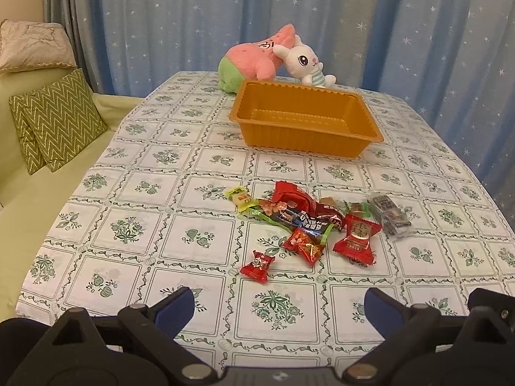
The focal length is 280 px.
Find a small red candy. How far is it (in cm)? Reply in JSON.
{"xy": [257, 266], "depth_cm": 30.8}
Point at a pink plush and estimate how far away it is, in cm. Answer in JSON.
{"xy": [255, 58], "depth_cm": 61.5}
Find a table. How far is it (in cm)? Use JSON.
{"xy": [110, 194], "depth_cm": 37.7}
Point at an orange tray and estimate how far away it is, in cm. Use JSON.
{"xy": [307, 139], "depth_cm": 48.2}
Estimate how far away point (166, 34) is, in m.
0.935
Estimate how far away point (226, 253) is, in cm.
33.4
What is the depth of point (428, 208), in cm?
44.6
